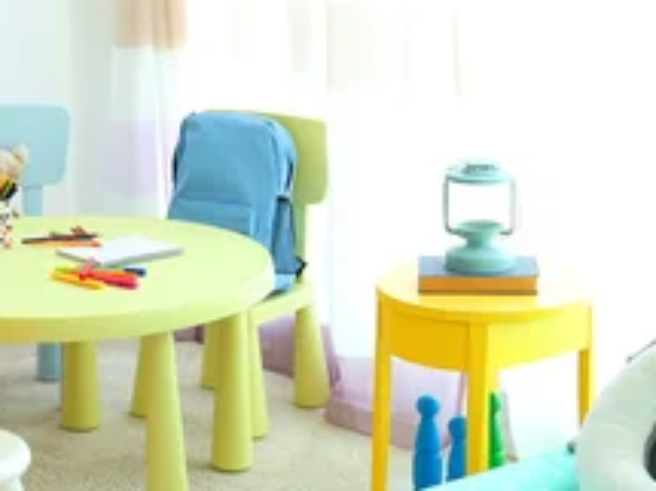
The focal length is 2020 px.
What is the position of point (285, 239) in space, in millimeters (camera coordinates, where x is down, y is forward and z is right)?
(-13, 4222, -90)

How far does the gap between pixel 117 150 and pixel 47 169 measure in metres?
0.41

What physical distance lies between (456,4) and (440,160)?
324mm

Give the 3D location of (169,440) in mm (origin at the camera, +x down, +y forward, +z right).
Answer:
(348, 3585, -283)

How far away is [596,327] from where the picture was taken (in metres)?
3.73

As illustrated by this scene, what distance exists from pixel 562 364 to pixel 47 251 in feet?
3.33

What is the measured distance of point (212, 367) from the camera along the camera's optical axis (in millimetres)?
4459

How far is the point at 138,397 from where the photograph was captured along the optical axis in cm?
432

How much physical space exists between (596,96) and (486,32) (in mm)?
320

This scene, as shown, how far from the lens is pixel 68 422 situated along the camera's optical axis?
4292 mm

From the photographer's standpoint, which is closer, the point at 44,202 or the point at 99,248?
the point at 99,248

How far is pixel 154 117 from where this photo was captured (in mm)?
4900

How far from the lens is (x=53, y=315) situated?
3.33 m

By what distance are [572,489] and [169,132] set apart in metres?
2.26

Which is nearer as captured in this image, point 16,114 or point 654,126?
point 654,126

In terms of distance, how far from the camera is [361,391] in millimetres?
4331

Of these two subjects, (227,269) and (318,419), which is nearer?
(227,269)

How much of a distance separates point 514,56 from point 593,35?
0.77 ft

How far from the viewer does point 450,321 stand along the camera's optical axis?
3.36m

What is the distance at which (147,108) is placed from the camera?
4904 mm

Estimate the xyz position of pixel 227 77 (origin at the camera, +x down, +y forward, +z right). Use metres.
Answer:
(-0.39, 4.72, -0.24)
